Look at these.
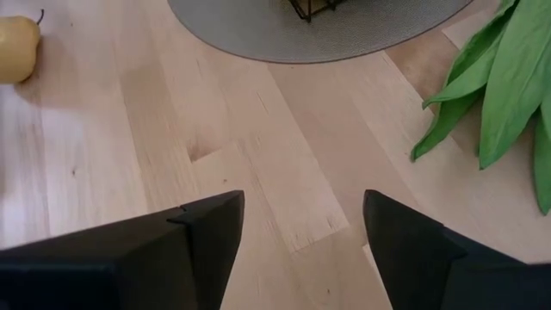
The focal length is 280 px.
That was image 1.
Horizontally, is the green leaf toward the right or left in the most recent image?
Right.
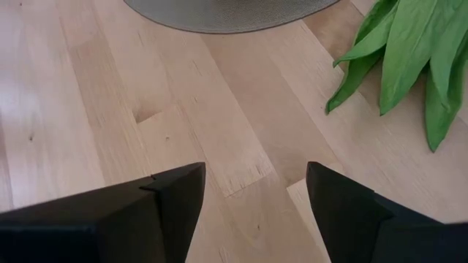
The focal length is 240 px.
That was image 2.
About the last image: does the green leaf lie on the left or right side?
Right.
